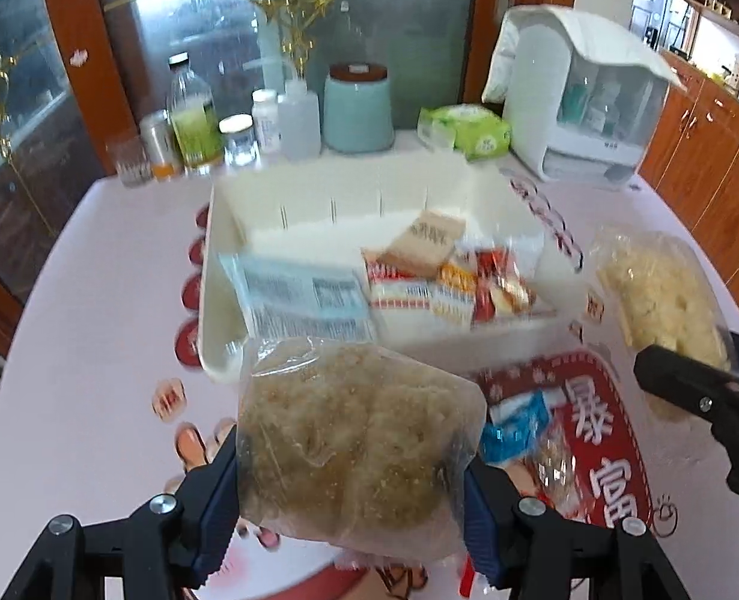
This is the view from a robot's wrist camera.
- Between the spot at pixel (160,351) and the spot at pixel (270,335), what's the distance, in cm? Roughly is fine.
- around 16 cm
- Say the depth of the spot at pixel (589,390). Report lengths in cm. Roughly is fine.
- around 32 cm
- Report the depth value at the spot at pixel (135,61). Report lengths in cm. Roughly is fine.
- around 43 cm
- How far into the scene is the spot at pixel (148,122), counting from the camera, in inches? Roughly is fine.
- around 18 in
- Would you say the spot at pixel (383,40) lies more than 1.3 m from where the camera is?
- no
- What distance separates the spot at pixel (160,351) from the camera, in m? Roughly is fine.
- around 0.33 m
